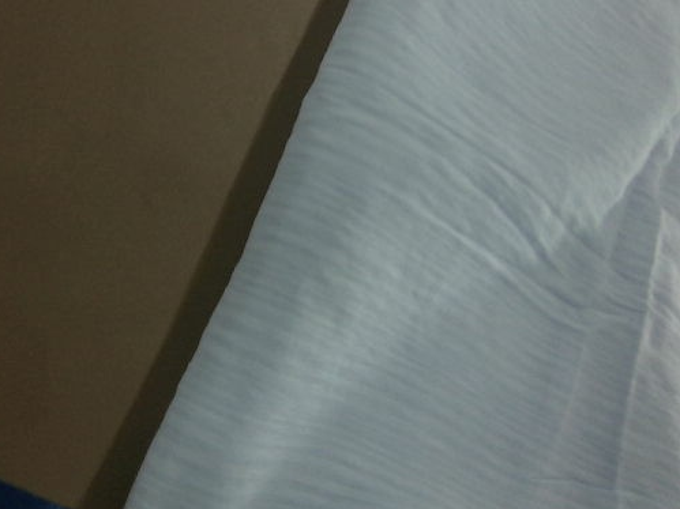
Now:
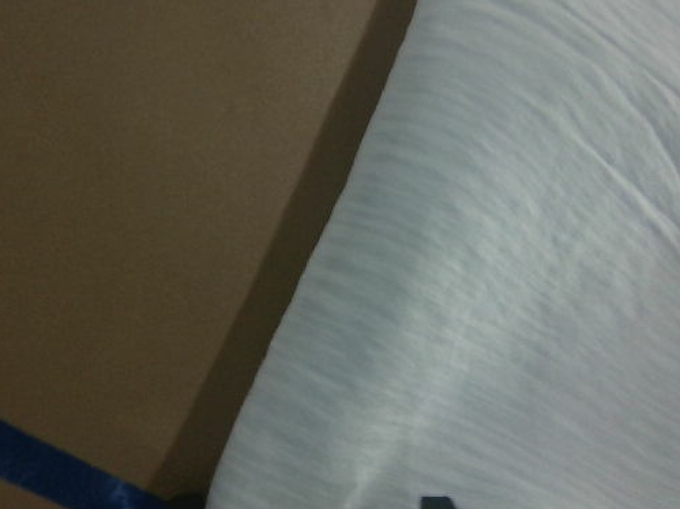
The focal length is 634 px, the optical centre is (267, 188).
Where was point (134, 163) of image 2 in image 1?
[63, 258]
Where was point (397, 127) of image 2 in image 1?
[277, 215]
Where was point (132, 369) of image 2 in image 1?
[64, 416]
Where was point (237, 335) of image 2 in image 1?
[147, 386]
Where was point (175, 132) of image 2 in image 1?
[96, 231]
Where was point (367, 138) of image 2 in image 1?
[253, 225]
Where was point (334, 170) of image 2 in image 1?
[226, 252]
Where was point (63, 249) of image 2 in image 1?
[8, 327]
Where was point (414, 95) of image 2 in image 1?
[292, 189]
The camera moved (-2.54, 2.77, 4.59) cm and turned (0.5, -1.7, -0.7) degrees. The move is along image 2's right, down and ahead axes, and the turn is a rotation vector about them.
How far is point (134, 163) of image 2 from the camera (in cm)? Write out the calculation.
Match in image 1: (63, 258)
Lens distortion: small
Corrected for the turn = (63, 258) rotated by (-0.5, 1.7, 0.7) degrees = (83, 261)
Shift in y = 261 - 163 = 98 px
Pixels from centre = 261 - 188 = 73 px
Depth = (focal length * move down - pixels from centre * move ahead) / shift = (634 * 2.77 - 73 * 4.59) / 98 = (1756.18 - 335.07) / 98 = 1421.11 / 98 = 14.5 cm
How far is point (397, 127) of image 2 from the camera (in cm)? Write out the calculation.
Match in image 1: (277, 215)
Lens distortion: small
Corrected for the turn = (277, 215) rotated by (-0.5, 1.7, 0.7) degrees = (295, 221)
Shift in x = 295 - 397 = -102 px
Pixels from centre = 295 - 267 = 28 px
Depth = (focal length * move right - pixels from centre * move ahead) / shift = (634 * (-2.54) - 28 * 4.59) / (-102) = (-1610.36 - 128.52) / (-102) = -1738.88 / (-102) = 17.0 cm
